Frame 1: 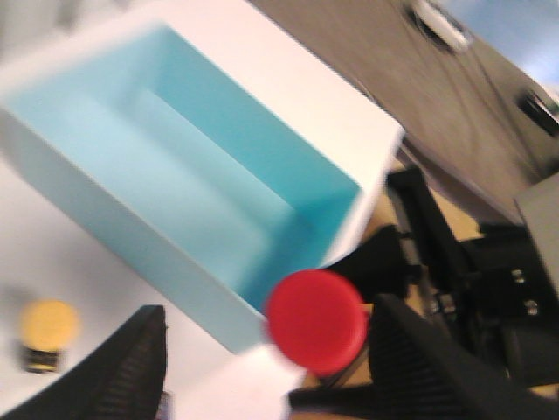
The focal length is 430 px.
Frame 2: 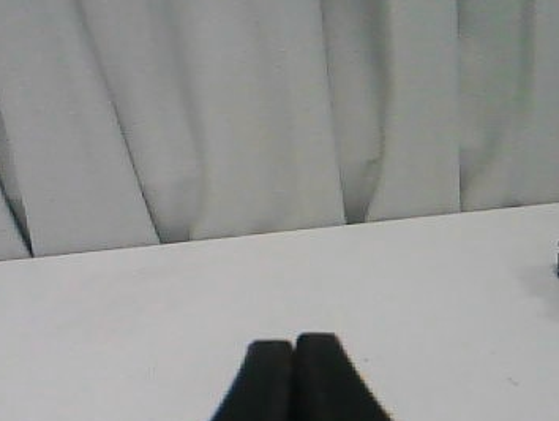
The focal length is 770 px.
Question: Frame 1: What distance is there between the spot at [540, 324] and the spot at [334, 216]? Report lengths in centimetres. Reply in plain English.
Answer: I'd say 39.5 cm.

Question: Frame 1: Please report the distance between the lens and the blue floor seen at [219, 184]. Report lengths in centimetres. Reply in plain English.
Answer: The camera is 54.6 cm from the blue floor seen at [219, 184].

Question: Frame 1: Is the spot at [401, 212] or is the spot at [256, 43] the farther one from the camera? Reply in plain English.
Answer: That would be the spot at [256, 43].

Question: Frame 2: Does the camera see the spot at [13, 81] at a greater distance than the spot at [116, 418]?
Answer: Yes

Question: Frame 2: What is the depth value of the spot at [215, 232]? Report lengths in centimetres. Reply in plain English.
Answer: Estimated at 69.1 cm.

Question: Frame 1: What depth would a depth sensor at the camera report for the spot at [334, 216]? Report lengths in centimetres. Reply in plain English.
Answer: About 55.4 cm from the camera.

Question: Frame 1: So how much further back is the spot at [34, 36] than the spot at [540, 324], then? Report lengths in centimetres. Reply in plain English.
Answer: Around 36.9 cm deeper.

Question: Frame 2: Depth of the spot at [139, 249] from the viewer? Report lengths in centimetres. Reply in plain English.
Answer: Its depth is about 69.6 cm.

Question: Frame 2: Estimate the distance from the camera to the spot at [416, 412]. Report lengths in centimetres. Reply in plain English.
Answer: Depth: 46.3 cm.

